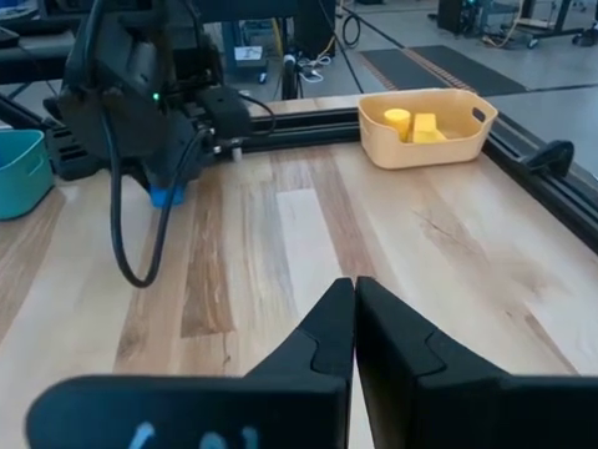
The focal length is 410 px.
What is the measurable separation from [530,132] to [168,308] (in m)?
2.692

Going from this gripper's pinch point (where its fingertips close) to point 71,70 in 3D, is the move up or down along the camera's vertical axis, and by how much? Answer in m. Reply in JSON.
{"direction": "up", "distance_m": 0.110}

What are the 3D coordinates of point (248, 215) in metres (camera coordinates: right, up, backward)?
(-0.051, 0.010, -0.419)

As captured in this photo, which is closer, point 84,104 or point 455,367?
point 455,367

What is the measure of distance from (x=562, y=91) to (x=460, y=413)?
3.709 metres

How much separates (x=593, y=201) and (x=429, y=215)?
0.162 metres

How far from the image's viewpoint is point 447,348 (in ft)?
0.214

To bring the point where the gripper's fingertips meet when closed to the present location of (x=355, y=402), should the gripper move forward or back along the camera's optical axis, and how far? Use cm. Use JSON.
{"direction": "forward", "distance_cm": 14.0}

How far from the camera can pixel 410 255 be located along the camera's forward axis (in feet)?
1.168

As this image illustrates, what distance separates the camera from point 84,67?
0.238 m

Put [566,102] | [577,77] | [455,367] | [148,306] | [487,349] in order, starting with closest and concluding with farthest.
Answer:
[455,367] → [487,349] → [148,306] → [566,102] → [577,77]

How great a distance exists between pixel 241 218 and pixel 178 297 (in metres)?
0.113

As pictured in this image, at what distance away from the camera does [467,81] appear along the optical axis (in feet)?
10.561

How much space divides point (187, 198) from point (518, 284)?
338mm

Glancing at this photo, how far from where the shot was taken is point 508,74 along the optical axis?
3.344 metres

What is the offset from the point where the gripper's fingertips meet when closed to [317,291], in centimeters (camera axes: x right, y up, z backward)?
(0.0, -3.5, -21.9)

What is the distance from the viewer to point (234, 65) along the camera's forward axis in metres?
3.414

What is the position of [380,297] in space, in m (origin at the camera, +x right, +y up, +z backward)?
(0.018, -0.016, -0.089)

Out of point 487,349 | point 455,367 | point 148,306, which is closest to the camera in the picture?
point 455,367

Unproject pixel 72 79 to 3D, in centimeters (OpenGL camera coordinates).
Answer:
(-13.4, 8.6, -24.4)

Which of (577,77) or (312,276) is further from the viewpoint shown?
(577,77)

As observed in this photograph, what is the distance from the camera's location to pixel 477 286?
321 mm

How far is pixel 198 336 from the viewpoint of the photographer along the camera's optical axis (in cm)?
29.8

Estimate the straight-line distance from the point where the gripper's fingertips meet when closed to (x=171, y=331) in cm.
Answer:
23.1

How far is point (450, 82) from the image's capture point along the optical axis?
126.24 inches

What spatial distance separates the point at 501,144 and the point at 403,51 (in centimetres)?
396.2

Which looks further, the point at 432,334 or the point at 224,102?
the point at 224,102
